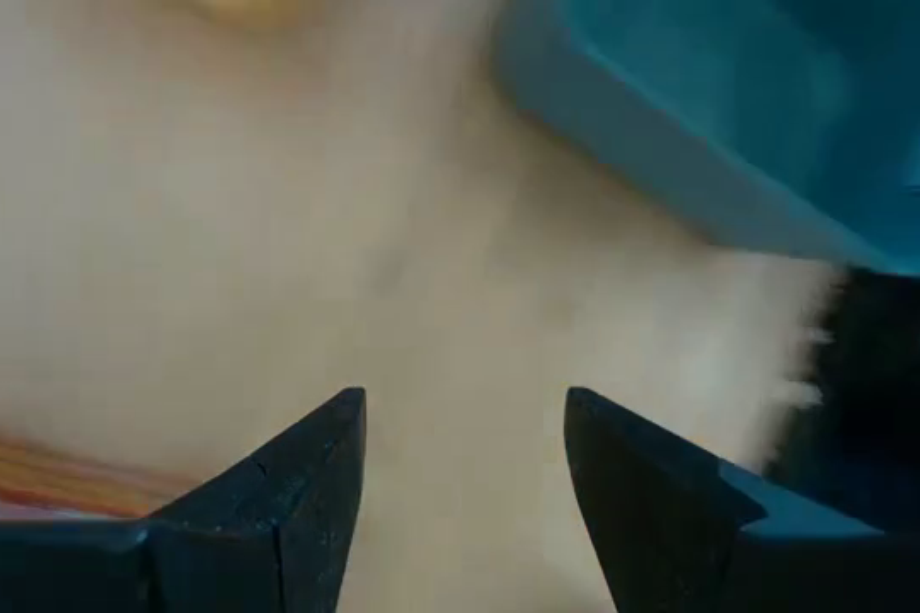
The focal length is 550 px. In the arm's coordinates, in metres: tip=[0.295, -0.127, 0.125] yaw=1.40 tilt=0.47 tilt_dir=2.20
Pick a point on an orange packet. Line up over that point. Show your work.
Orange packet: pixel (16, 477)
Spot straight below the gripper: (335, 354)
Gap right in the image: about -0.114 m
Gap up in the image: about -0.040 m
Image right, in the arm's axes = (cos(yaw), sin(yaw)) = (cos(1.40), sin(1.40)) = (0.170, 0.985)
Image up, in the arm's axes = (-sin(yaw), cos(yaw)) = (-0.985, 0.170)
Move = gap right * image right + gap up * image up = -0.114 * (0.170, 0.985) + (-0.040) * (-0.985, 0.170) = (0.020, -0.119) m
Goal = tip + move = (0.295, -0.127) + (0.020, -0.119) = (0.315, -0.246) m
Distance to move = sqrt(0.020^2 + (-0.119)^2) = 0.121 m
Lined up before moving (within 0.02 m)? 0.121 >= 0.02, so no
